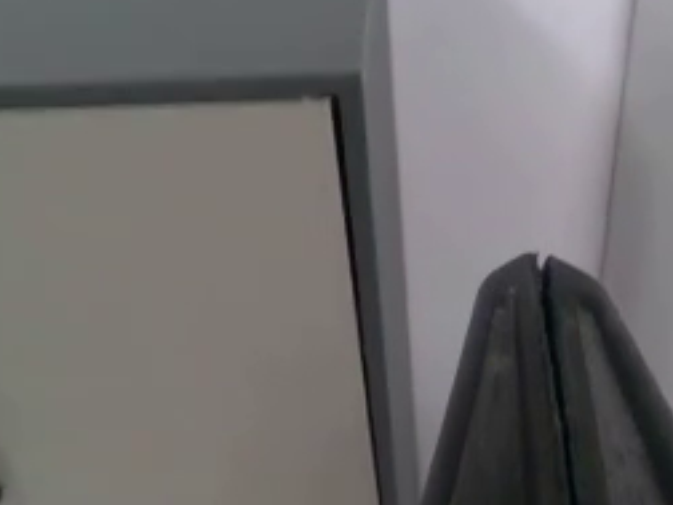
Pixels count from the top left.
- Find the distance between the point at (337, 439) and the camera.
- Approximately 0.479 m.
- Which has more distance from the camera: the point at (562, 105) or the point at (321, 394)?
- My answer is the point at (562, 105).
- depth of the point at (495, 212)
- 0.707 m, roughly.
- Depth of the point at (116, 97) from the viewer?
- Around 0.392 m.
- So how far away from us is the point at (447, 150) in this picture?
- About 0.678 m.
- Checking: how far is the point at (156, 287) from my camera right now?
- Its depth is about 0.425 m.
